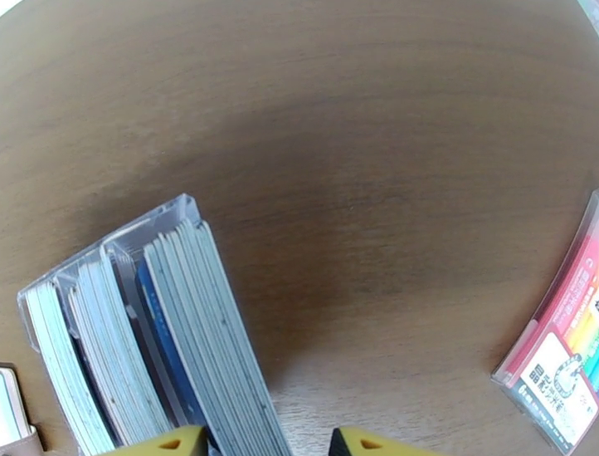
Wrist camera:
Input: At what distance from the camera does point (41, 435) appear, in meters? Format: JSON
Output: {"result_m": 0.151}
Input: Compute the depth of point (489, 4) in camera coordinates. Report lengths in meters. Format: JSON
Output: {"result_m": 0.171}
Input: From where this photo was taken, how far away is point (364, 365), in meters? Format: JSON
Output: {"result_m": 0.152}
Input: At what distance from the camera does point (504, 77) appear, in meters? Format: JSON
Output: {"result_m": 0.165}
